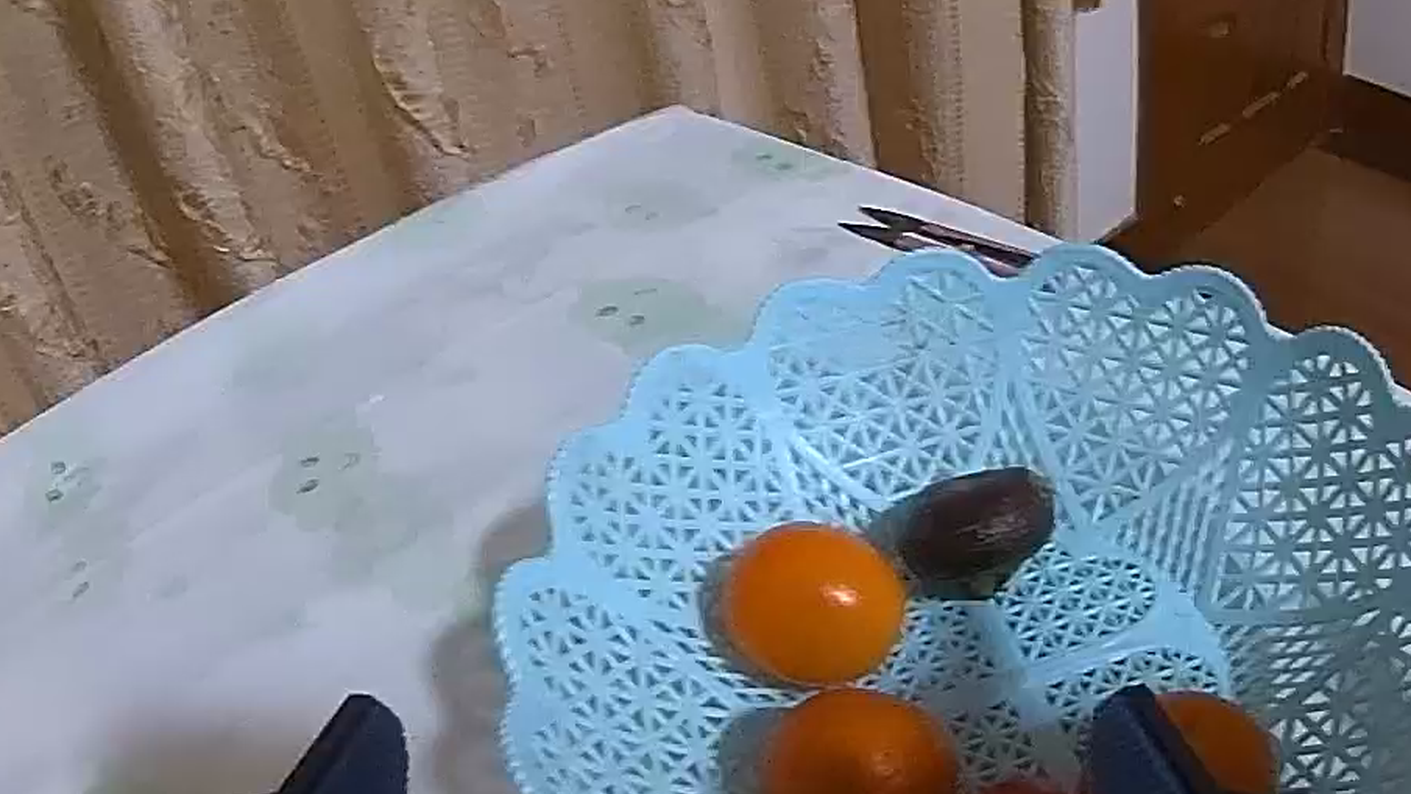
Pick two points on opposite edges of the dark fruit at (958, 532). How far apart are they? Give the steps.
True size ≈ 3.7 cm
Edges: (900, 532), (1053, 532)
Size in pixels = 1053 - 900 = 153 px
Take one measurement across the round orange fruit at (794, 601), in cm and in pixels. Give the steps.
True size ≈ 4.1 cm
Edges: (722, 589), (902, 619)
Size in pixels = √((902 - 722)² + (619 - 589)²) = 182 px
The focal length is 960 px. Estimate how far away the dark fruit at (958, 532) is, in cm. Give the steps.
Distance from the camera = focal length · true size / size in pixels = 960 · 3.7 / 153 = 23.2 cm
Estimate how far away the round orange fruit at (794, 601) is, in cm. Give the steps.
Distance from the camera = focal length · true size / size in pixels = 960 · 4.1 / 182 = 21.6 cm
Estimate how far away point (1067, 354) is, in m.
0.259
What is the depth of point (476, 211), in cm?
46.2
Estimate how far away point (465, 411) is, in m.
0.343
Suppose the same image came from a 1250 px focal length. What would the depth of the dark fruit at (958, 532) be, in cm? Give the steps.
Distance from the camera = focal length · true size / size in pixels = 1250 · 3.7 / 153 = 30.2 cm
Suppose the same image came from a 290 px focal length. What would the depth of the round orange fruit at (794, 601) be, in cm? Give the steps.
Distance from the camera = focal length · true size / size in pixels = 290 · 4.1 / 182 = 6.5 cm
